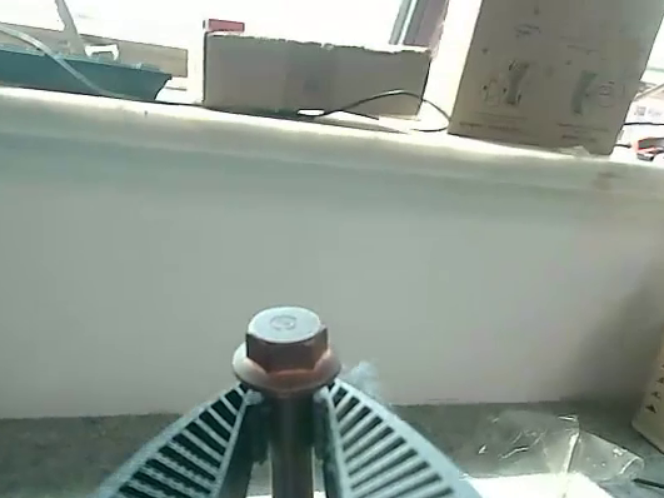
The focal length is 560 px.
What's the end-to-end length of the cardboard box seen at (255, 74)? Reply in plain English.
It comes to about 18.8 centimeters.
Depth to the cardboard box seen at (255, 74), please. Reply in plain English.
About 44.4 centimeters from the camera.
